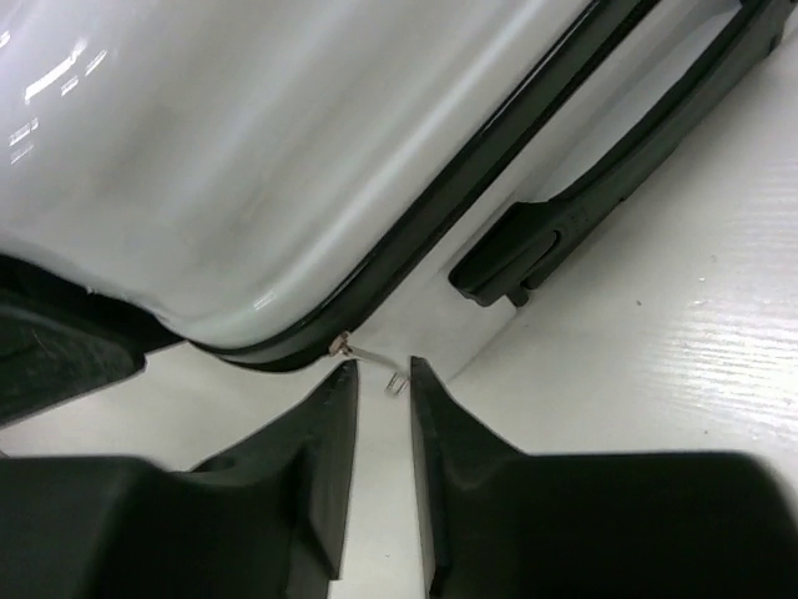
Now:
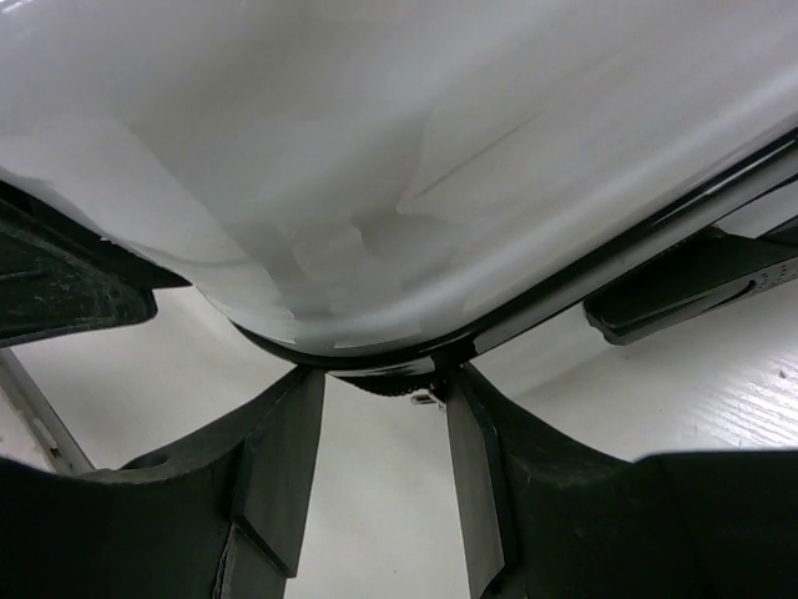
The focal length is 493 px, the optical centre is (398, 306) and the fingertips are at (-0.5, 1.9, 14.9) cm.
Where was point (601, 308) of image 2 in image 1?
[457, 277]
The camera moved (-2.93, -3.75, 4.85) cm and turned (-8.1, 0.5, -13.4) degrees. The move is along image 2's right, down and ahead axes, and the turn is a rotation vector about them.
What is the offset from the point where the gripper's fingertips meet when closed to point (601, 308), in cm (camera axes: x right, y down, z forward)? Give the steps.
In image 1: (457, 277)
Lens distortion: small
With the camera's turn undone = (457, 277) rotated by (8.1, -0.5, 13.4) degrees = (467, 221)
Parallax in x = 467 - 601 = -134 px
Pixels from centre = 467 - 398 = 69 px
Depth = (focal length * move right - pixels from centre * move ahead) / parallax = (493 * (-2.93) - 69 * 4.85) / (-134) = (-1444.49 - 334.65) / (-134) = -1779.14 / (-134) = 13.3 cm
Right of the camera = (x - centre x) * depth / focal length = (601 - 398) * 13.3 / 493 = 5.5 cm
Down from the camera = (y - centre y) * depth / focal length = (308 - 306) * 13.3 / 493 = 0.1 cm
Offset = (right, down, depth) - fingertips = (5.5, 0.1, 13.3) - (-0.5, 1.9, 14.9) = (6.0, -1.8, -1.6) cm
Would closing now pinch that exact spot? no
